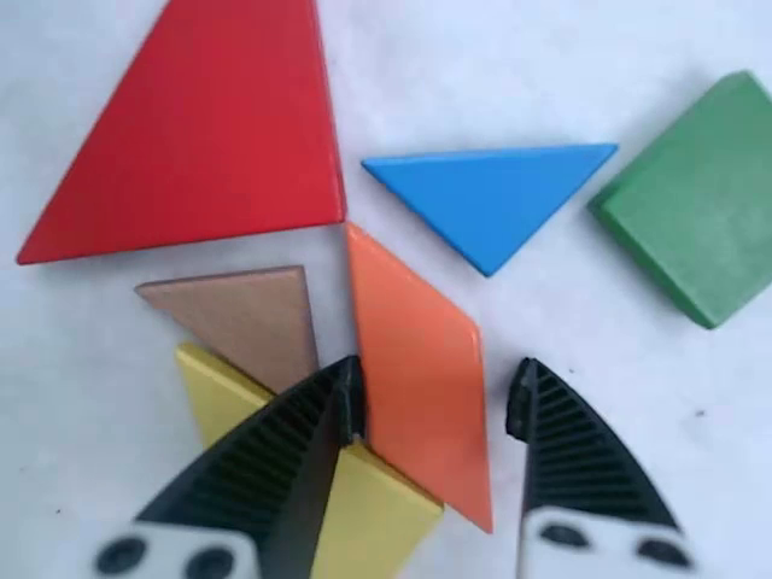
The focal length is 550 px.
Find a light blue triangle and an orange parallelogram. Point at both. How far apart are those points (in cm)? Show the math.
Light blue triangle: at (489, 199), depth ~ 10.6 cm
Orange parallelogram: at (416, 338), depth ~ 11.8 cm
Offset in the image plane ~ 3.1 cm
Depth offset = 11.8 - 10.6 = 1.2 cm
Straight-line distance = sqrt(offset in the image plane**2 + depth offset**2) = sqrt(3.1**2 + 1.2**2) = 3.3 cm
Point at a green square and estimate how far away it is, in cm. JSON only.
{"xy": [700, 199], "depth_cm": 10.2}
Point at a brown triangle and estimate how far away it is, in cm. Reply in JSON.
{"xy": [247, 321], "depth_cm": 11.6}
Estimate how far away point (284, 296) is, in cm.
11.3
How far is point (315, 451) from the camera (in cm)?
10.2
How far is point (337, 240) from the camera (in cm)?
11.9
